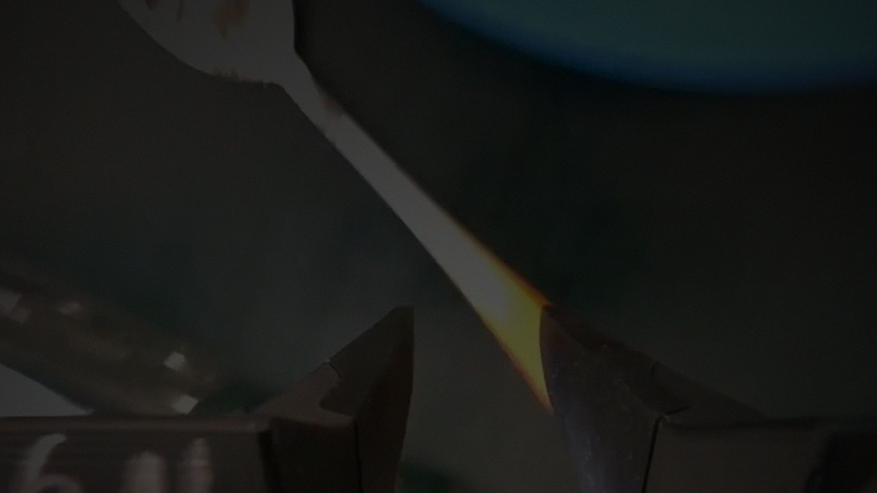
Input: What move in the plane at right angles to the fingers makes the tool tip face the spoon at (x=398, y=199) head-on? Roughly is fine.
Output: left 22mm and up 29mm
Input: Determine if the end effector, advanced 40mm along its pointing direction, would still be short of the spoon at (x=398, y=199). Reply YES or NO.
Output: NO
